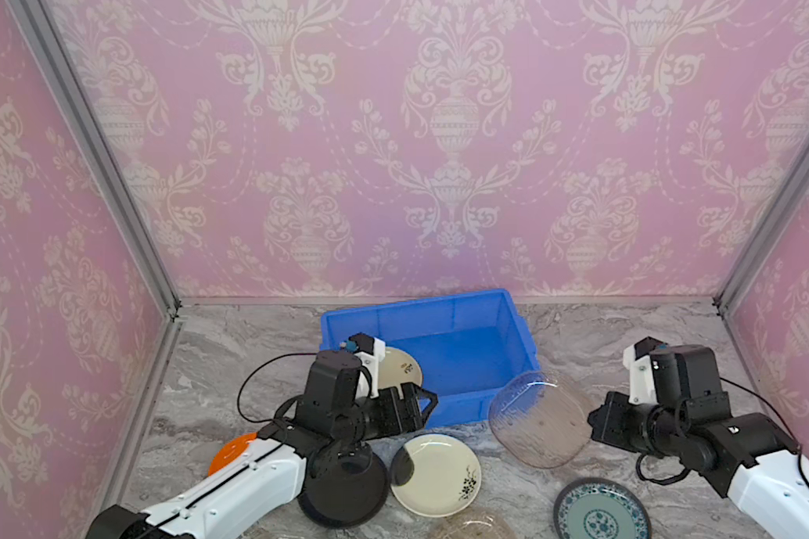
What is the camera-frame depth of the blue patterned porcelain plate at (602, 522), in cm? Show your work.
Edges: (553, 522), (650, 522)
Real size ≈ 15.1 cm
Size in pixels = 650 − 553 = 97 px
Focal length ≈ 580 px
Depth = focal length × real size / size in pixels = 580 × 15.1 / 97 = 90.3 cm
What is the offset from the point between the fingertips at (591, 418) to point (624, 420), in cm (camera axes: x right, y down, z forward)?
1.0, -0.8, -10.7
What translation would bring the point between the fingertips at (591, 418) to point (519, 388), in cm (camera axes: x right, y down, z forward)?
-9.5, -4.0, 3.9
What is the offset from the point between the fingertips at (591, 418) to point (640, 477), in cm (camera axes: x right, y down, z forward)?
2.4, 6.0, -12.1
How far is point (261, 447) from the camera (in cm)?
61.8
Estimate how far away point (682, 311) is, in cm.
122.2
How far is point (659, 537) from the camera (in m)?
0.909
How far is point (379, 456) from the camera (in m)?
0.990
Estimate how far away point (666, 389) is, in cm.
64.5
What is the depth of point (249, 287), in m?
1.250
